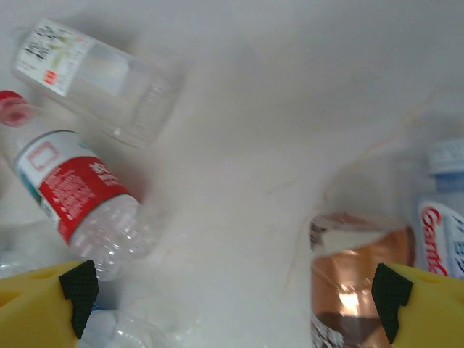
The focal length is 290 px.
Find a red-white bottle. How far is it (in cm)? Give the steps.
Location: (94, 213)
Endpoints: (38, 203), (94, 154)
Size in the image = sqrt((94 - 38)**2 + (203 - 154)**2) = 74 px
True size ~ 5.8 cm
Distance = focal length * true size / size in the image = 290 * 5.8 / 74 = 22.7 cm
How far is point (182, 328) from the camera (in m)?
0.235
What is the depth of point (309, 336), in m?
0.203
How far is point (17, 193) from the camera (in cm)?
31.8
